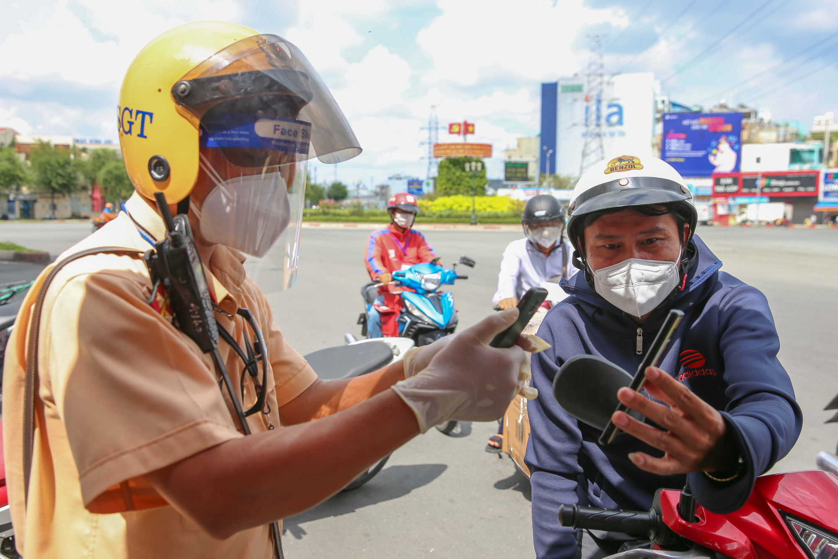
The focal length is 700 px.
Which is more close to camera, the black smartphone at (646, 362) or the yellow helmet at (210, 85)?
The black smartphone
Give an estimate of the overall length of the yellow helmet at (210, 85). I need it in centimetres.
About 27.2 cm
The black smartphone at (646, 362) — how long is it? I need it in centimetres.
About 16.2 cm
